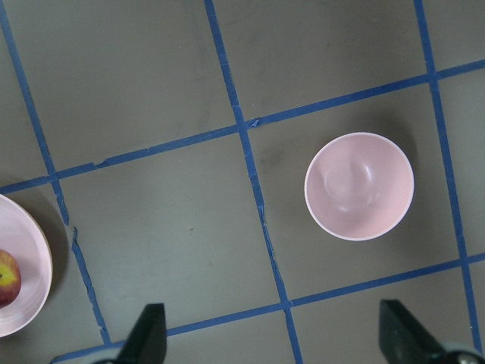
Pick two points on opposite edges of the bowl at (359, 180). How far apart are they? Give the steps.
True span ≈ 11.8 cm
Edges: (359, 133), (359, 240)
Span in the image = 240 − 133 = 107 px
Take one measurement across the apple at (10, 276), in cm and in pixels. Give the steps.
True span ≈ 5.6 cm
Edges: (10, 255), (10, 302)
Span in the image = 302 − 255 = 47 px
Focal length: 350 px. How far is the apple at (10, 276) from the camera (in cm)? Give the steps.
Distance = focal length × true span ÷ span in the image = 350 × 5.6 ÷ 47 = 41.7 cm
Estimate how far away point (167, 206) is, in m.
0.440
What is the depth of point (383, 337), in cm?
14.2
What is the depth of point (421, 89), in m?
0.419
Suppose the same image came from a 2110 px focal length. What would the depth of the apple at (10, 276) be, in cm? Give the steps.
Distance = focal length × true span ÷ span in the image = 2110 × 5.6 ÷ 47 = 251.4 cm
